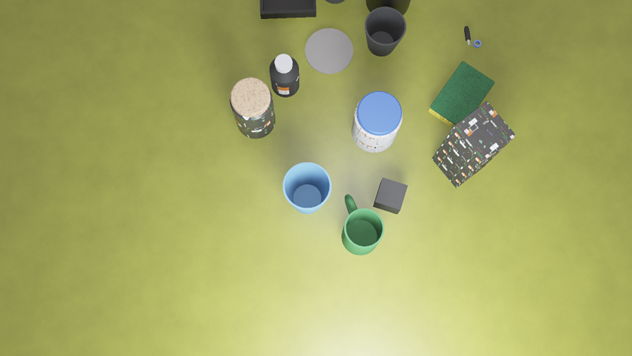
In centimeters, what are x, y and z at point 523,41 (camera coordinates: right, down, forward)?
(39.4, -25.9, 133.4)

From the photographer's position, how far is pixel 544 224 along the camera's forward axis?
1255 millimetres

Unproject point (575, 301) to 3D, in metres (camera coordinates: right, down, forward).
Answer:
(0.453, 0.216, 1.226)

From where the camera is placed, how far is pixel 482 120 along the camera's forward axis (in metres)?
1.087

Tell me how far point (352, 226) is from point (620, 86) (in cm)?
57.0

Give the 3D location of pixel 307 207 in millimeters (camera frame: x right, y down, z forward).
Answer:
(-14, 52, 1254)

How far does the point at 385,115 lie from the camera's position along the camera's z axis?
46.34 inches

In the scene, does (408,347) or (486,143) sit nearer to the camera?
(486,143)

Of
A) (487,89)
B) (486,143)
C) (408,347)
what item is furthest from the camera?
(487,89)

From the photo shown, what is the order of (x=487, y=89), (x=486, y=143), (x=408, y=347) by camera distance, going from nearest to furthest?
1. (x=486, y=143)
2. (x=408, y=347)
3. (x=487, y=89)

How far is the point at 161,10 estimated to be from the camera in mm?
1340

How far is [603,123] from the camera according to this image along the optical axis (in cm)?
129.9

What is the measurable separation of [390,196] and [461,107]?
0.216m

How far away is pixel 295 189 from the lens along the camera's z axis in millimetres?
1255

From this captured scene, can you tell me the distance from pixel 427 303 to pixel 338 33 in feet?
1.717

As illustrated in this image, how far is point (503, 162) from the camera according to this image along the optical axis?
1281 millimetres

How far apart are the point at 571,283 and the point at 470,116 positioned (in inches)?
14.90

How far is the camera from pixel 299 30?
133.4 cm

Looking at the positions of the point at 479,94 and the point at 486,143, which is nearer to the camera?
the point at 486,143

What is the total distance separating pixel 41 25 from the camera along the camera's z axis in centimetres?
133.1

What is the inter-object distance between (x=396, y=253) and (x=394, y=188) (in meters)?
0.117

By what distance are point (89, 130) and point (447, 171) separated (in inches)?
25.67
